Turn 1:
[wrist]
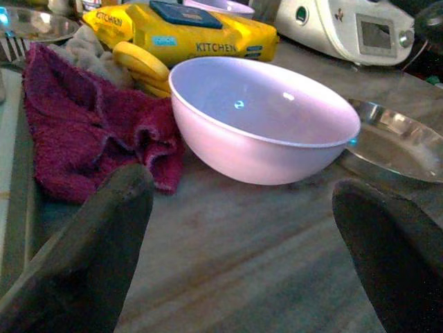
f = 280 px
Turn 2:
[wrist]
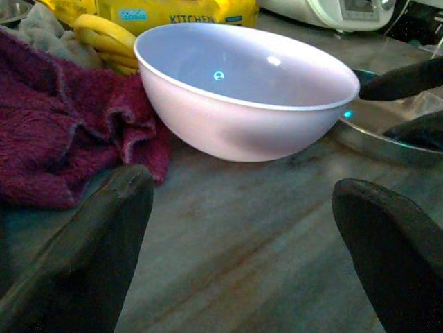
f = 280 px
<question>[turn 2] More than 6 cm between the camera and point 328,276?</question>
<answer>Yes.</answer>
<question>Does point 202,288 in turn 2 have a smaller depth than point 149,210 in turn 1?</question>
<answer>No.</answer>
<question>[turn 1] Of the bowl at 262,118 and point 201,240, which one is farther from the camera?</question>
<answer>The bowl at 262,118.</answer>
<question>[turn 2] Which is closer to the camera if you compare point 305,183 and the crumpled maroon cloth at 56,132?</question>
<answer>The crumpled maroon cloth at 56,132.</answer>
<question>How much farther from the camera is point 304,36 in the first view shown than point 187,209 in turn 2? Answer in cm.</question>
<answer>45.9 cm.</answer>
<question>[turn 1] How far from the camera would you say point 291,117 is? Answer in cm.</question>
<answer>25.6 cm.</answer>
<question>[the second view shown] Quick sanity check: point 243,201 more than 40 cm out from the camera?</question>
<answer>No.</answer>
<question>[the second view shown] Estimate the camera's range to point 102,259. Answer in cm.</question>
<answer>6.2 cm.</answer>
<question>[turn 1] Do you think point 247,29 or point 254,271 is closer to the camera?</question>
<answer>Point 254,271.</answer>
